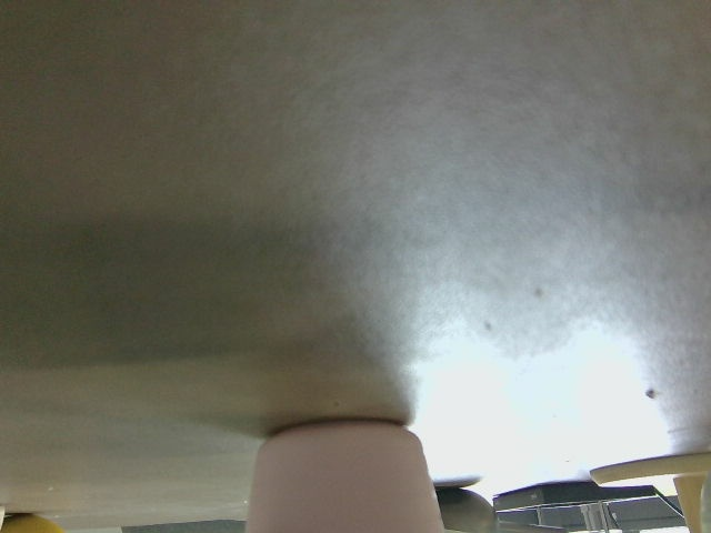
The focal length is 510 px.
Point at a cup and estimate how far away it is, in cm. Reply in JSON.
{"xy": [339, 479], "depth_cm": 14.6}
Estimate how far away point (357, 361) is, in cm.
10.6
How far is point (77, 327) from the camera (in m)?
0.079
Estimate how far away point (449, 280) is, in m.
0.074
